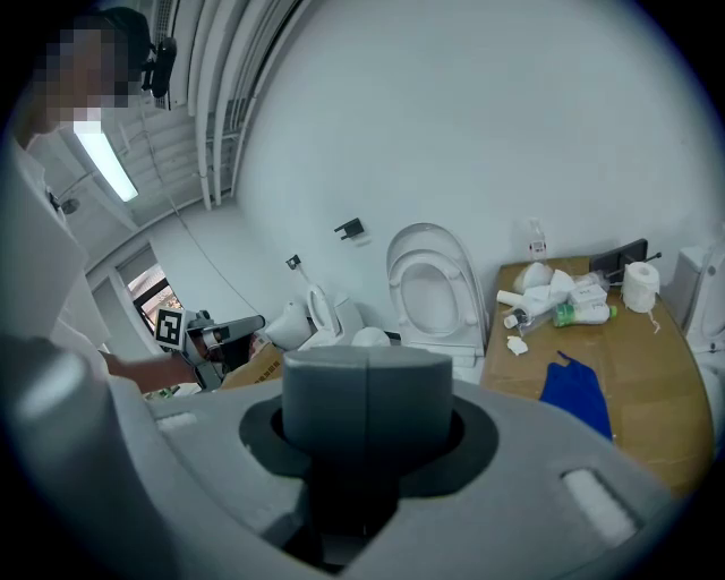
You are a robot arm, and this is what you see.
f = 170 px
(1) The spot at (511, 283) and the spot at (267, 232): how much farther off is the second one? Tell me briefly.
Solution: Looks like 1.59 m.
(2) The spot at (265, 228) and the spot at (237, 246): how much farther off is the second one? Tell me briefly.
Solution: Looks like 0.36 m.
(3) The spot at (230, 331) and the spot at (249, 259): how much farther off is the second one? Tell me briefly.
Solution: Looks like 2.33 m.
